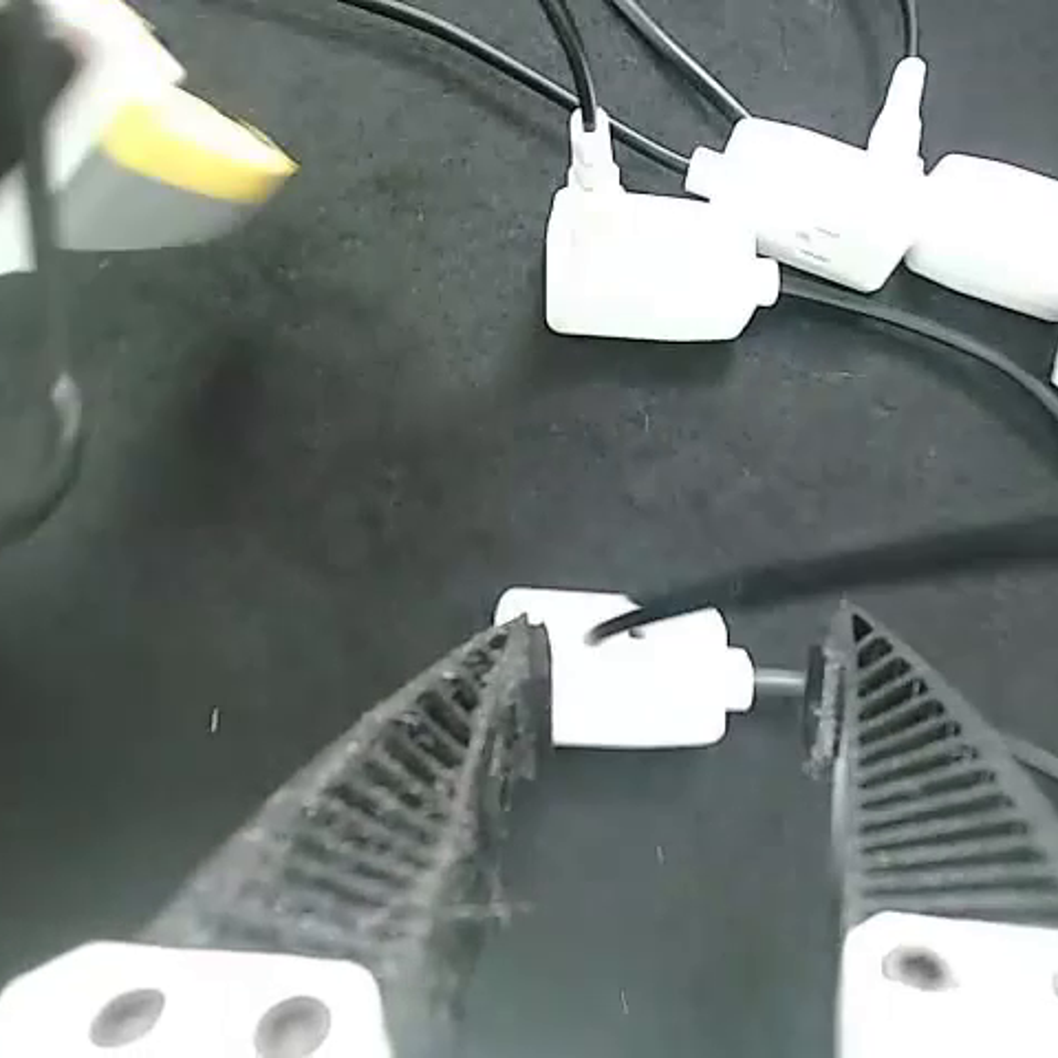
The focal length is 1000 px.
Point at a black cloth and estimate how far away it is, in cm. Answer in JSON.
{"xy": [349, 435], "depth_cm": 22.6}
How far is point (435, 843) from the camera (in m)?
0.092
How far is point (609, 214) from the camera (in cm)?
22.1
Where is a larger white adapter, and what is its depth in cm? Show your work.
Pixel: (827, 203)
Opposite edges: (806, 129), (868, 292)
Size in the image = √((868 − 806)² + (292 − 129)²) = 174 px
Real size ≈ 4.2 cm
Distance = focal length × real size / size in the image = 1000 × 4.2 / 174 = 24.1 cm
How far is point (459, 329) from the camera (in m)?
0.238
